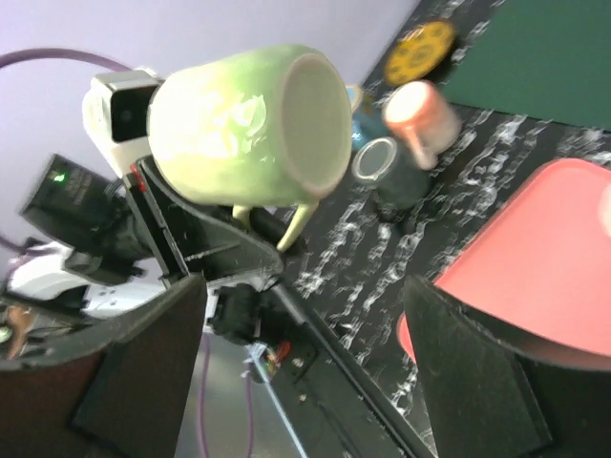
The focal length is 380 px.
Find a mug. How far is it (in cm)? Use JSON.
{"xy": [251, 128], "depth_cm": 16.8}
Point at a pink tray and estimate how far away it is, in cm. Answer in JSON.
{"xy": [536, 269], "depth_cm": 41.9}
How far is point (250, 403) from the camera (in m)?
0.653
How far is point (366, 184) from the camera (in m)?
0.562
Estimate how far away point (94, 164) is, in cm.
70.2
